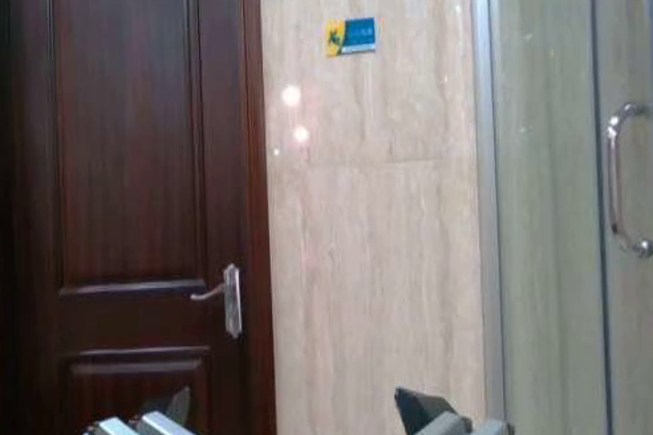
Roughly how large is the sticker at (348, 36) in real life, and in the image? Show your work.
Physical span ~ 11.9 cm
Edge pixels: (326, 39), (375, 34)
Apparent span = sqrt((375 - 326)**2 + (39 - 34)**2) = 49 px
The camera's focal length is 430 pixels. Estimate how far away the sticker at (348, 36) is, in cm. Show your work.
Distance = focal length * physical span / apparent span = 430 * 11.9 / 49 = 104.4 cm
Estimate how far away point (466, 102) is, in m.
1.03
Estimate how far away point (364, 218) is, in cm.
104.1
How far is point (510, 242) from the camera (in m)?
0.99
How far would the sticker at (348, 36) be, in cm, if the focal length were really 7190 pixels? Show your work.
Distance = focal length * physical span / apparent span = 7190 * 11.9 / 49 = 1746.1 cm
